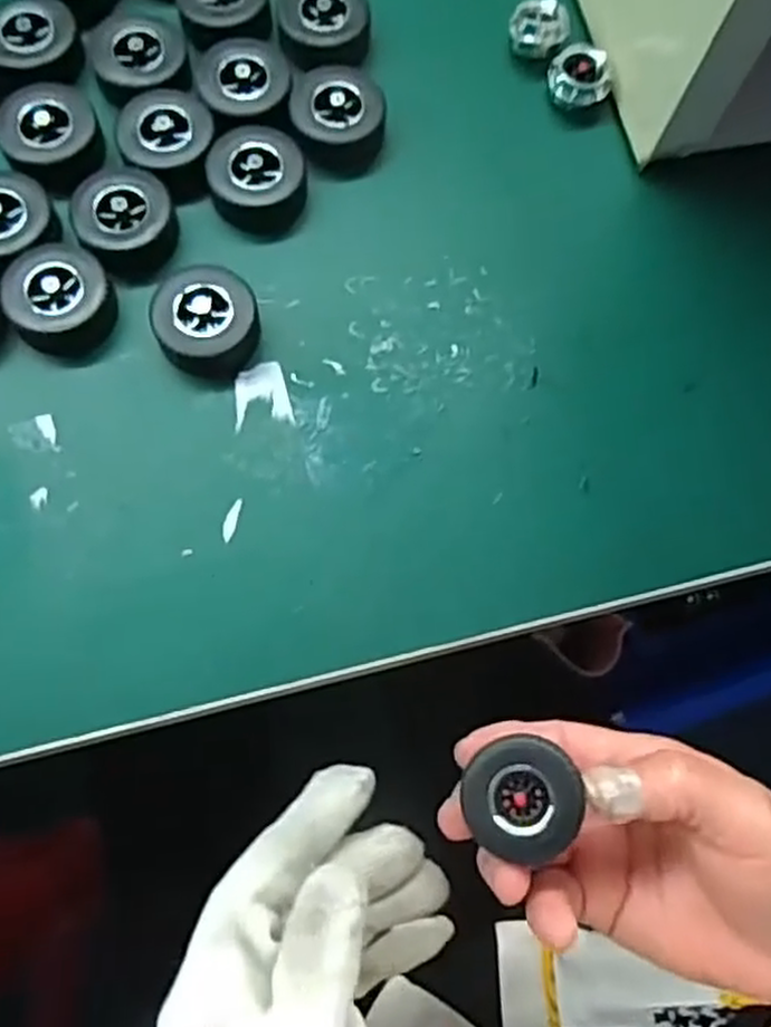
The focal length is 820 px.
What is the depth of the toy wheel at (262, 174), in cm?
32.5
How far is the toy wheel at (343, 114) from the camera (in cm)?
33.4
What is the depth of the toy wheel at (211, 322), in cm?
30.2
